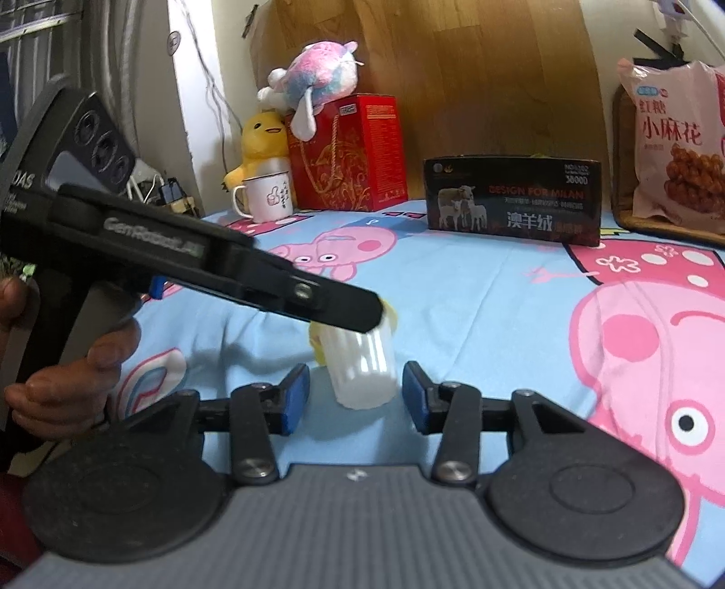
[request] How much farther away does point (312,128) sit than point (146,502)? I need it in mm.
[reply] I'd say 477 mm.
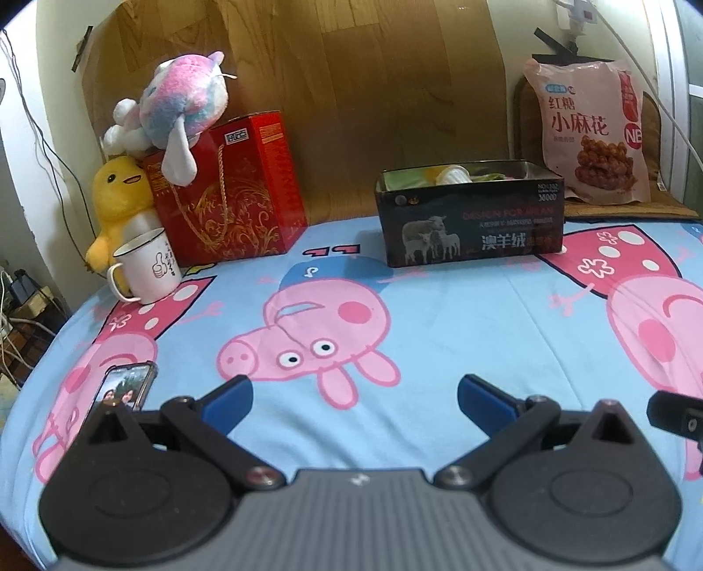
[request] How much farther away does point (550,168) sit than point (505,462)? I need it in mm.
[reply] I'd say 365 mm.
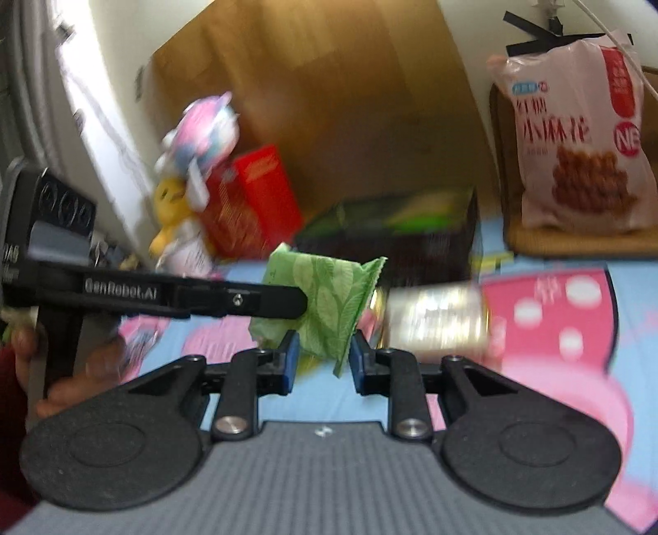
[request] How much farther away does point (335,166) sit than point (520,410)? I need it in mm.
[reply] I'd say 478 mm.
